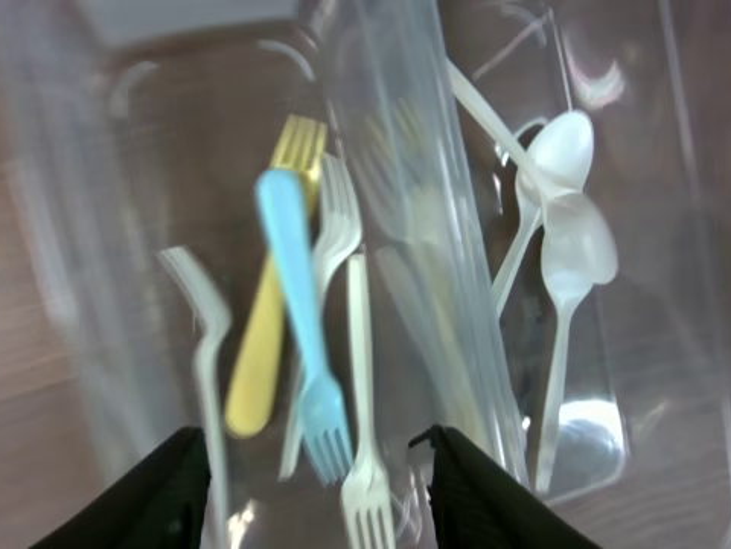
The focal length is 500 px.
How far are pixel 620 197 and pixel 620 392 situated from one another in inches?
4.68

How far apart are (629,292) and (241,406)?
0.24 meters

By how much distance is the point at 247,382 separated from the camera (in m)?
0.26

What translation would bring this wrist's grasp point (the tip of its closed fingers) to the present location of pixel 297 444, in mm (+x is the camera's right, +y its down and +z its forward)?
(-28, 58, 171)

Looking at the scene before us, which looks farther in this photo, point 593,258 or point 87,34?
point 593,258

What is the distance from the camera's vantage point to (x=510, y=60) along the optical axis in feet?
0.94

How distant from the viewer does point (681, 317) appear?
0.32 m

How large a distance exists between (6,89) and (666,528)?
45.4 centimetres

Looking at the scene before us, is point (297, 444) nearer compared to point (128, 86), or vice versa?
point (128, 86)

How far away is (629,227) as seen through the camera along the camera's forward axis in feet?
1.02

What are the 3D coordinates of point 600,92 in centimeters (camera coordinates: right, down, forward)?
(13.8, -10.7, 30.2)

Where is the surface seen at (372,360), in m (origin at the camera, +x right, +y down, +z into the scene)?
(0.003, 0.047, 0.273)

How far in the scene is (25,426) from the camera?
0.755 ft

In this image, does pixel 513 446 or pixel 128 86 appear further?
pixel 513 446

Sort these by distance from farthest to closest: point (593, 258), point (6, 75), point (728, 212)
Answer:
point (728, 212) > point (593, 258) > point (6, 75)

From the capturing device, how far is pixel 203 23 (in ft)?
0.80

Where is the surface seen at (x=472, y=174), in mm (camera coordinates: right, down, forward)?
(59, -56, 282)

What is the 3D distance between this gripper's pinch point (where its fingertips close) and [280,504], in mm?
196

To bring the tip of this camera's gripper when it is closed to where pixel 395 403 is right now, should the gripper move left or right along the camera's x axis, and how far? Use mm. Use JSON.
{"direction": "right", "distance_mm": 25}

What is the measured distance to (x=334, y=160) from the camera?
10.31 inches

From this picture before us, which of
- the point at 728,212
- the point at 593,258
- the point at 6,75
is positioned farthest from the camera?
the point at 728,212

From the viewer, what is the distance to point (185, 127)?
0.797ft

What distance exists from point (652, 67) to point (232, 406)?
314mm

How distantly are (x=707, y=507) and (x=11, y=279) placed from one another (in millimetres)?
434

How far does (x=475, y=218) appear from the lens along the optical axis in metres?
0.28

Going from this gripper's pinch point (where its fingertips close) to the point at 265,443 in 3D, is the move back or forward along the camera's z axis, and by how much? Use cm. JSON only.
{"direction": "forward", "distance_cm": 16.7}
